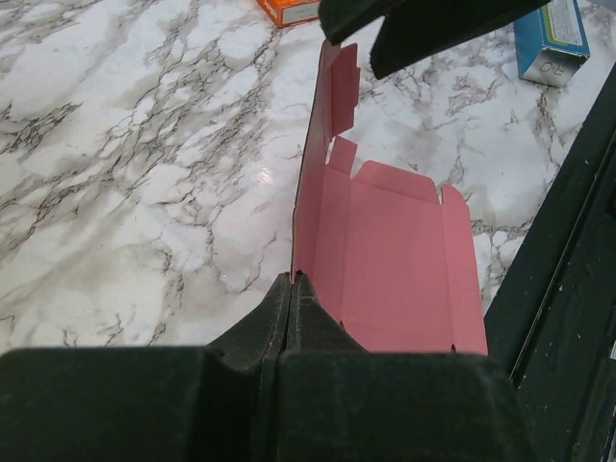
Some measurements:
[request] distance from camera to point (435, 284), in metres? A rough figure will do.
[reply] About 0.27 metres from the camera.
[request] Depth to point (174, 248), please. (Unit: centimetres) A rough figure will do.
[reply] The camera is 27 centimetres from point (174, 248).
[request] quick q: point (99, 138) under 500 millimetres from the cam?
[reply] yes
